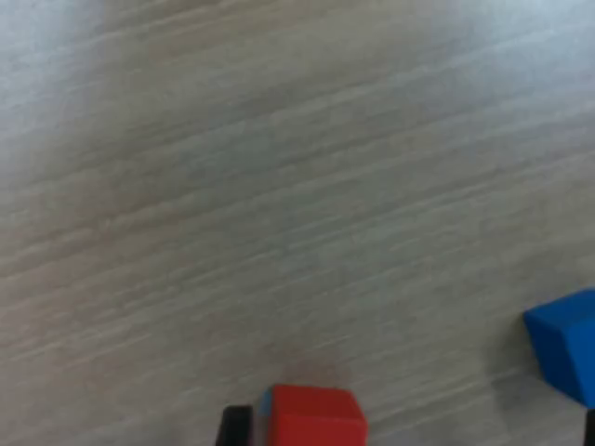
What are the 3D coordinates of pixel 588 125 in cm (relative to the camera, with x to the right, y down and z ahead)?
(9.6, -3.3, 18.9)

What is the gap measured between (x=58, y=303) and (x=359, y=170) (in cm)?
10.3

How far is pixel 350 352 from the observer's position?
0.18 meters

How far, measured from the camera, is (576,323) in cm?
16.5

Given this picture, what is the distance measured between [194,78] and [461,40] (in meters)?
0.09

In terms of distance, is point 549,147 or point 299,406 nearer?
point 299,406

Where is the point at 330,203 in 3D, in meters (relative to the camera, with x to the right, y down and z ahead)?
(0.011, -0.007, 0.183)

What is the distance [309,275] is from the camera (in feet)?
0.60

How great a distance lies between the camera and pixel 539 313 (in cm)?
18.3

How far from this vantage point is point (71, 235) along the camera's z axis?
176 millimetres

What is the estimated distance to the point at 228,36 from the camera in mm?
178

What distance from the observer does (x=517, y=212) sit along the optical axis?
0.19 metres

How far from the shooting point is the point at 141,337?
7.05 inches

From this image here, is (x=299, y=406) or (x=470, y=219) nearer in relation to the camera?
(x=299, y=406)

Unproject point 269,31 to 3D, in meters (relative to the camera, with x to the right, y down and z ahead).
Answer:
(-0.009, -0.061, 0.179)

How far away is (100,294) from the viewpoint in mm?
178

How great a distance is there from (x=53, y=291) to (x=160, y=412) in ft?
0.17

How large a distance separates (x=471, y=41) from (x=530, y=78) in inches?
0.90

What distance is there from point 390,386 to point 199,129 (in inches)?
4.05

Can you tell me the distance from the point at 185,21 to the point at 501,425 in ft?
0.54
